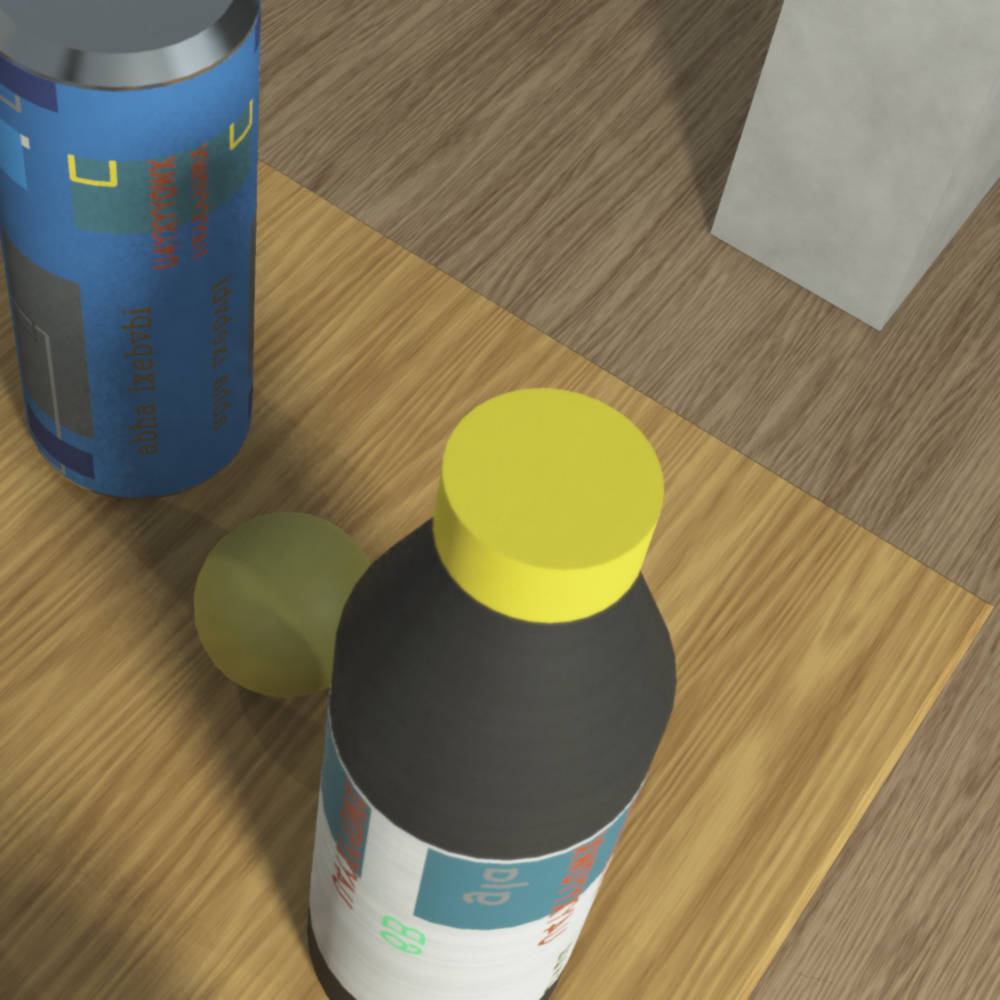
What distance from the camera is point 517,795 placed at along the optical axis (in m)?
0.262

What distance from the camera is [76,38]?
31.3 cm

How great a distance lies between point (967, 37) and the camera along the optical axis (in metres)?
1.288

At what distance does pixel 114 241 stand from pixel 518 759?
5.71 inches

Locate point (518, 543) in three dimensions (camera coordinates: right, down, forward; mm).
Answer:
(2, 6, 233)

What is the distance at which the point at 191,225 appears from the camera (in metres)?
0.348

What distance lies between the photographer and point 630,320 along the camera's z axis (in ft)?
4.924

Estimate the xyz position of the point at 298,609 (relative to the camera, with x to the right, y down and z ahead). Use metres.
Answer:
(-0.041, 0.022, 0.366)

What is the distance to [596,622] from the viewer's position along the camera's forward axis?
0.250 metres

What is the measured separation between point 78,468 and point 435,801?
176 mm

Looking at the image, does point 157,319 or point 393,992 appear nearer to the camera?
point 393,992

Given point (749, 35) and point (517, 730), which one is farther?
point (749, 35)

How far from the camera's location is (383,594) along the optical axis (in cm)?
26.6

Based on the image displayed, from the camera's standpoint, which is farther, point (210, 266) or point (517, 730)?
point (210, 266)

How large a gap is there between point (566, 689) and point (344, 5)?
1.521 meters

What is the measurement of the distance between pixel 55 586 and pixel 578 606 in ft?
0.650

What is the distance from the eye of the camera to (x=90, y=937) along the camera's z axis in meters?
0.358
